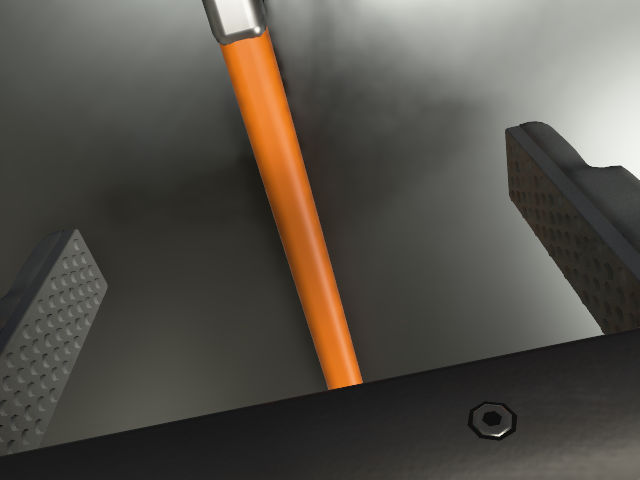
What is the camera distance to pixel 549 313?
0.215 metres

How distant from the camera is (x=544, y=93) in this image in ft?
0.560

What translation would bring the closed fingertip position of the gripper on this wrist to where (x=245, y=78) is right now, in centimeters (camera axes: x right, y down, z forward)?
(-1.3, -3.5, -0.1)

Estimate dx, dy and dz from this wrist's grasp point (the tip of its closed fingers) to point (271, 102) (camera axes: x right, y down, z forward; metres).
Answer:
(-0.006, -0.029, 0.003)

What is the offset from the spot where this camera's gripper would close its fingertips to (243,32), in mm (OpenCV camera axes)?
(-12, -44, -8)

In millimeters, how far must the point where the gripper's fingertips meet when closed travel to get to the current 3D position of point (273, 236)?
41

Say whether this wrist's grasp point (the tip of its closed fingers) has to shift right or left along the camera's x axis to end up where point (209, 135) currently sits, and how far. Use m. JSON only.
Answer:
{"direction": "left", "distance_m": 0.026}

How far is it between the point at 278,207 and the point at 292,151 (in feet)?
0.059

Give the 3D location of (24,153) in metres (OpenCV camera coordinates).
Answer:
(-0.088, -0.026, 0.173)

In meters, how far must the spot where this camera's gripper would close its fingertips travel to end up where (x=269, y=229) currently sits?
0.040

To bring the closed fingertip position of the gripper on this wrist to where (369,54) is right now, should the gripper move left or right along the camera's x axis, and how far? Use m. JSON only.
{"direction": "right", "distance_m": 0.021}

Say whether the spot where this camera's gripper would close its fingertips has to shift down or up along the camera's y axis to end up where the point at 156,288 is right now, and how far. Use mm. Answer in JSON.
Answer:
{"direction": "down", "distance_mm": 24}

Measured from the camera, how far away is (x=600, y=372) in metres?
0.060

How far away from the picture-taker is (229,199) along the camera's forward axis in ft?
0.605

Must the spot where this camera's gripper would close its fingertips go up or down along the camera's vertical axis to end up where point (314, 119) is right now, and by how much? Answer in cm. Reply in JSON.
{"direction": "up", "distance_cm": 2.8}

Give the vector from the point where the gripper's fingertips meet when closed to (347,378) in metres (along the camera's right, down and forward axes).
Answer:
(0.017, 0.057, 0.058)

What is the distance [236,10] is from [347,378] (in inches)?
5.11

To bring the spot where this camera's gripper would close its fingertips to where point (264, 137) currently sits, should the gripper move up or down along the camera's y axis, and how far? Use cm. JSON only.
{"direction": "up", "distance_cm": 2.1}

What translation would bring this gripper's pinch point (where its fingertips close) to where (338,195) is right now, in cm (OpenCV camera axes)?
(1.3, -0.7, 3.3)
